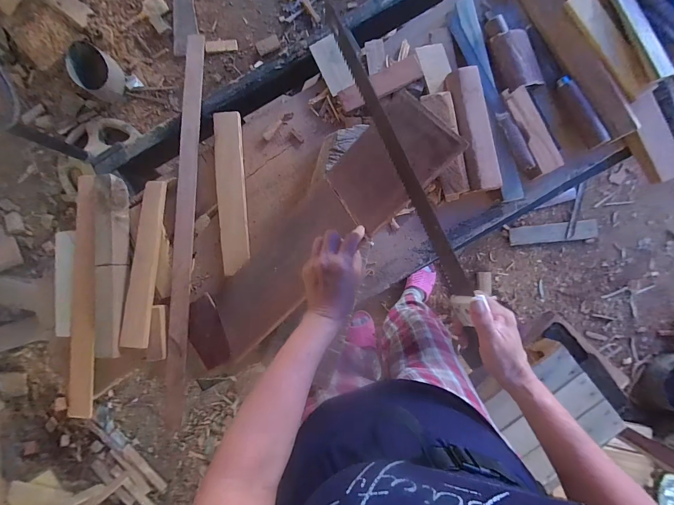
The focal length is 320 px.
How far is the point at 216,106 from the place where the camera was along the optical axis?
2.222 feet

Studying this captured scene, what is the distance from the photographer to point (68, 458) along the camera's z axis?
1.456m

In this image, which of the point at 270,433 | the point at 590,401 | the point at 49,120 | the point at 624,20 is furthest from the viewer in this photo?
the point at 49,120

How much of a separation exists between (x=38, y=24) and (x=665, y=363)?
269.7cm

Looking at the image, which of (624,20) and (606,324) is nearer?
(624,20)

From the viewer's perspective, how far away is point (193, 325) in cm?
62.1

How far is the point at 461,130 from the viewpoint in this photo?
22.31 inches

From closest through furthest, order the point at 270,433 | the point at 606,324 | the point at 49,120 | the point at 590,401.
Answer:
the point at 270,433
the point at 590,401
the point at 606,324
the point at 49,120

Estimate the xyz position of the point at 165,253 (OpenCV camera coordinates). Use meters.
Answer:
(-0.335, 0.002, 0.628)

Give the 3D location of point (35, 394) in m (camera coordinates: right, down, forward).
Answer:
(-1.348, 0.635, 1.436)

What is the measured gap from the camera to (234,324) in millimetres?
595

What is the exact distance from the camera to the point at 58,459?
142.6cm

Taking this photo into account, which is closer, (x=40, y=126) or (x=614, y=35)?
(x=614, y=35)

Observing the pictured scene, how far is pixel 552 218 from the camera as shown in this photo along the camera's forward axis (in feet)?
4.057

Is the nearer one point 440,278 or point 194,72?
point 194,72

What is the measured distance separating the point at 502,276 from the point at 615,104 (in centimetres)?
78.8

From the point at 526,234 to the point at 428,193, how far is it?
33.54 inches

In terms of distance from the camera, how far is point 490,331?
1.209 feet

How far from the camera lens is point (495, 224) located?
0.595 m

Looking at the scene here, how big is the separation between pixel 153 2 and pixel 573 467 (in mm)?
1958

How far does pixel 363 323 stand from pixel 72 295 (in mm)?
894

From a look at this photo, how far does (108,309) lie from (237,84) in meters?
0.506

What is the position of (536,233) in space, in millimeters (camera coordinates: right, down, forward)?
(768, -75, 1236)
